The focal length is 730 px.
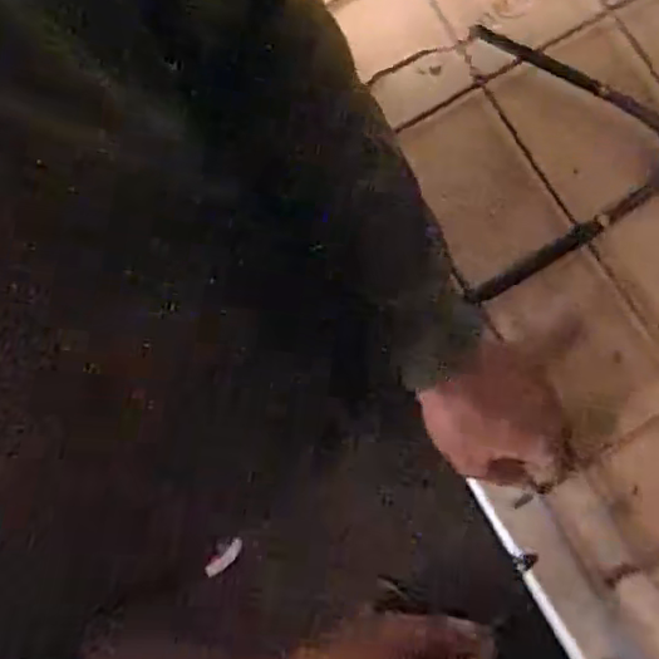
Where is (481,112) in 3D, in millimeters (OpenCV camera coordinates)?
(119, -170, 533)

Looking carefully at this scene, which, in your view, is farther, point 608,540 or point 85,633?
point 608,540

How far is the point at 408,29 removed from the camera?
1.800ft

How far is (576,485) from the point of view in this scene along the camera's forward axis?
1.637 ft

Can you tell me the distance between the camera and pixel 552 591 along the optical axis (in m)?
0.506

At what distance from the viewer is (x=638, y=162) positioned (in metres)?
0.502

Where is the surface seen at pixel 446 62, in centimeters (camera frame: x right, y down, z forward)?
(9.4, -21.3, 54.2)

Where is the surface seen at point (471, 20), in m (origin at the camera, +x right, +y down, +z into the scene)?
(0.115, -0.249, 0.544)

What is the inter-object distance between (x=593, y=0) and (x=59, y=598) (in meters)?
0.542

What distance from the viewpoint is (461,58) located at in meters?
0.539

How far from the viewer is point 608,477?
0.495 m

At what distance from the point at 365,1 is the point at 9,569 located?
45.3 centimetres

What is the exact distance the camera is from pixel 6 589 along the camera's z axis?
16.56 inches

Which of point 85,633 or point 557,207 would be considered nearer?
point 85,633

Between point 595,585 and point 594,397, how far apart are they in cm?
12.4

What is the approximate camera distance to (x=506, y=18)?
1.765ft

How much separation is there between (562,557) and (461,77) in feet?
1.172

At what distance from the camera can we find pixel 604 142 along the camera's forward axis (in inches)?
20.08

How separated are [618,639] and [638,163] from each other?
0.325 metres

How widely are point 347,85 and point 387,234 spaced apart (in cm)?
8.7
